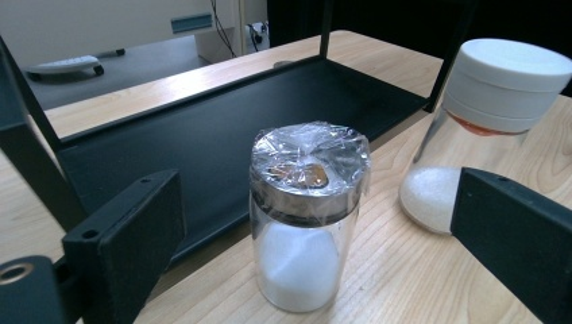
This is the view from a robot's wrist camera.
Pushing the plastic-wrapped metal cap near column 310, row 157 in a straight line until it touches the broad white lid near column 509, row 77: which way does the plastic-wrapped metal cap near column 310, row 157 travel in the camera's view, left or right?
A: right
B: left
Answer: A: right
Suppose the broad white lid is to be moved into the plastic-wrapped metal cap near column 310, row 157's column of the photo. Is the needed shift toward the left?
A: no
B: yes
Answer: B: yes
